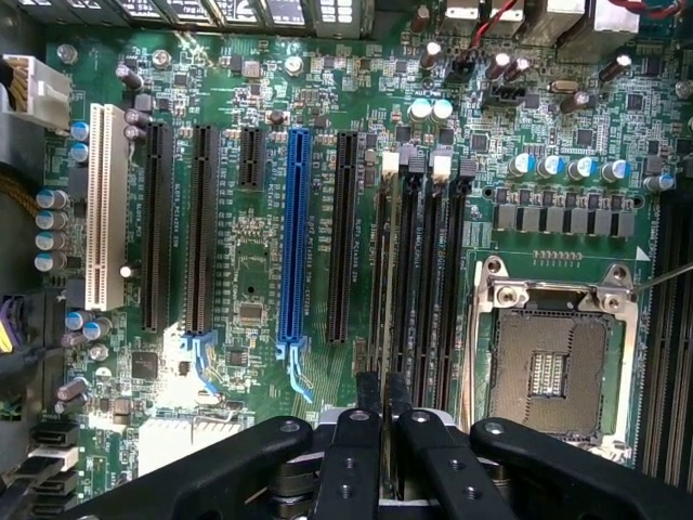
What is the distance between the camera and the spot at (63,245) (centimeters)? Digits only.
18.6
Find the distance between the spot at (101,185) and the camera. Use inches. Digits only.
6.9
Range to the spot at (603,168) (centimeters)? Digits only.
18.4
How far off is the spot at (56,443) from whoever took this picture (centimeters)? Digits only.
18.7
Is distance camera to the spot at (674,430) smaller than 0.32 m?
yes
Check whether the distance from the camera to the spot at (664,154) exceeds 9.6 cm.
yes
